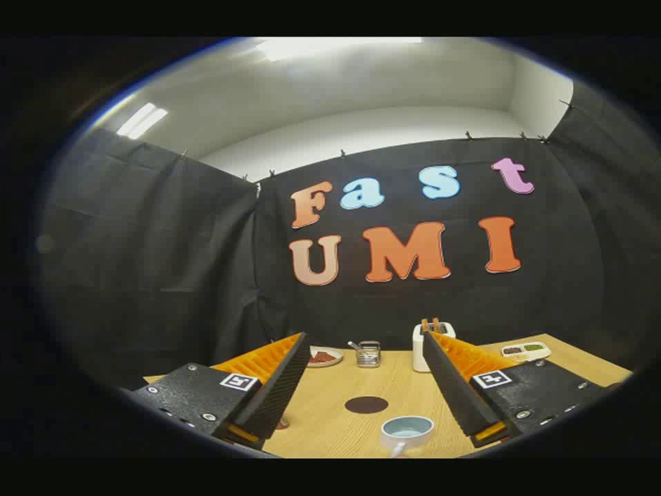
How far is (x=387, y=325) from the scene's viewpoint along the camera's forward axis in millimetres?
1034

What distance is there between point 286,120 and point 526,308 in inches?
97.71

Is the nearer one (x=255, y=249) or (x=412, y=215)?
(x=412, y=215)

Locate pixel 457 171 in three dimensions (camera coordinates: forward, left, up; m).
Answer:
(0.957, -0.630, 0.462)

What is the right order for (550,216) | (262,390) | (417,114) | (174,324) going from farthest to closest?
(417,114) > (174,324) > (550,216) > (262,390)

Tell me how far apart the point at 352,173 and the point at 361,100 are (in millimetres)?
908

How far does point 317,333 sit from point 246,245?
0.882 m

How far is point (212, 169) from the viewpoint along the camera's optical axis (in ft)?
4.658

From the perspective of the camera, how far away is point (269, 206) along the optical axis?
1.652 metres

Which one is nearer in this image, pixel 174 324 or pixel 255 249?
pixel 174 324

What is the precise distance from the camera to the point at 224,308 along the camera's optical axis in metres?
1.394

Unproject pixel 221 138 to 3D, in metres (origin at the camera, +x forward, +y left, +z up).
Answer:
(2.081, 1.296, 1.439)

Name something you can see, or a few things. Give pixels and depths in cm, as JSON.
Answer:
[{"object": "table", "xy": [339, 420], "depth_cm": 41.6}]

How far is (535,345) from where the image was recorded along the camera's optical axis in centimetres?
51.6

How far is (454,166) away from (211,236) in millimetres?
1547

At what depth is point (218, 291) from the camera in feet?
4.523

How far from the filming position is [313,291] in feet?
4.368

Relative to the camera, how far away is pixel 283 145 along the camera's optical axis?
6.323ft
